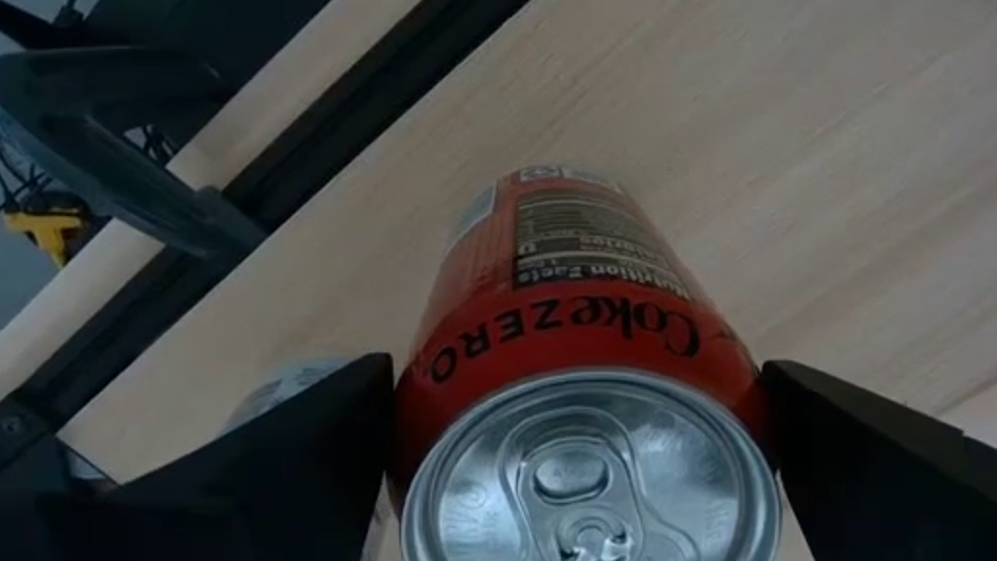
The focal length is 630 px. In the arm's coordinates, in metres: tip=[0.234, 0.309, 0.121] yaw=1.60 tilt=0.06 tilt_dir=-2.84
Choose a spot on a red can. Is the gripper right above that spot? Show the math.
Red can: at (581, 345)
Where the gripper would land: (595, 391)
Gap right in the picture ≈ -0.004 m
Gap up in the picture ≈ 0.016 m
Picture right, in the arm's axes = (cos(yaw), sin(yaw)) = (cos(1.60), sin(1.60)) = (-0.029, 1.000)
Picture up, in the arm's axes = (-sin(yaw), cos(yaw)) = (-1.000, -0.029)
Move = gap right * picture right + gap up * picture up = -0.004 * (-0.029, 1.000) + 0.016 * (-1.000, -0.029) = (-0.016, -0.004) m
New position = tip + move = (0.234, 0.309) + (-0.016, -0.004) = (0.218, 0.305) m
Length of the move = sqrt((-0.016)^2 + (-0.004)^2) = 0.016 m
Lined up (within 0.02 m)? 0.016 < 0.02, so yes
